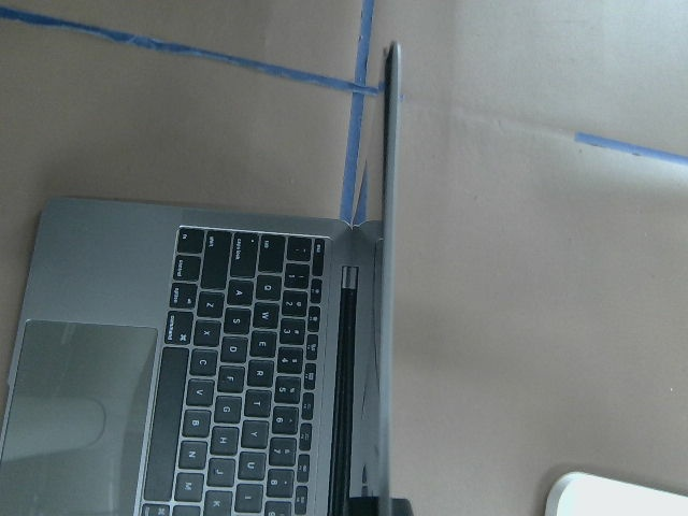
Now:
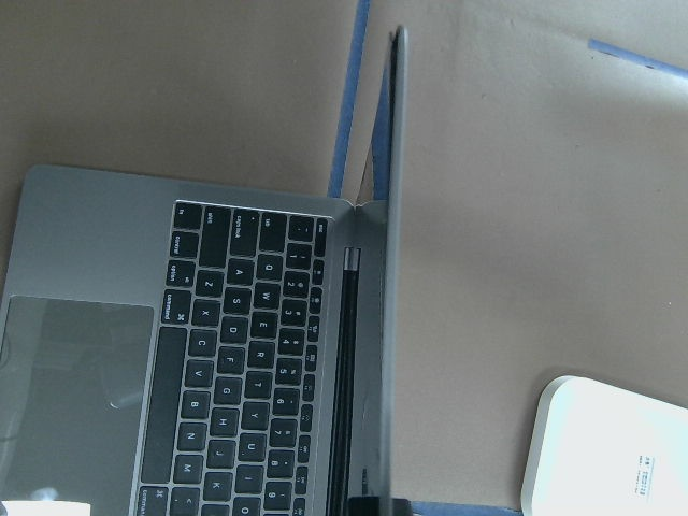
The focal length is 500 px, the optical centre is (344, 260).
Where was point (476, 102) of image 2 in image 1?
[469, 206]
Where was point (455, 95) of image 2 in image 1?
[447, 200]
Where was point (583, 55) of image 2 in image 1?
[570, 148]
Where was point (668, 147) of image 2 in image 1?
[658, 233]
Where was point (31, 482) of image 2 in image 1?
out of view
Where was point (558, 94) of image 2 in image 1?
[548, 190]
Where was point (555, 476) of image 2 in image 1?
out of view
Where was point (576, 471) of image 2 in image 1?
out of view
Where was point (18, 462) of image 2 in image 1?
out of view
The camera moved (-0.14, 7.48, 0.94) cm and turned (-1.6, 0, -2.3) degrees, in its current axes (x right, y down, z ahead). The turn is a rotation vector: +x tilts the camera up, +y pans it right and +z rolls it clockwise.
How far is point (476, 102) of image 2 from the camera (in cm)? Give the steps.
Same point in image 1: (469, 206)
Lens distortion: small
Without the rotation = (469, 206) rotated by (1.6, 0, 2.3) degrees = (472, 197)
Disparity in y = 197 − 102 = 95 px
Pixels from centre = 197 − 260 = -63 px
Depth = (focal length × move down − pixels from centre × move ahead) / disparity = (500 × 7.48 − (-63) × 0.94) / 95 = (3740 − (-59.22)) / 95 = 3799.22 / 95 = 40.0 cm
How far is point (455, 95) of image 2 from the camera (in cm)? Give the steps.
Same point in image 1: (447, 200)
Lens distortion: small
Without the rotation = (447, 200) rotated by (1.6, 0, 2.3) degrees = (450, 190)
Disparity in y = 190 − 95 = 95 px
Pixels from centre = 190 − 260 = -70 px
Depth = (focal length × move down − pixels from centre × move ahead) / disparity = (500 × 7.48 − (-70) × 0.94) / 95 = (3740 − (-65.8)) / 95 = 3805.8 / 95 = 40.1 cm
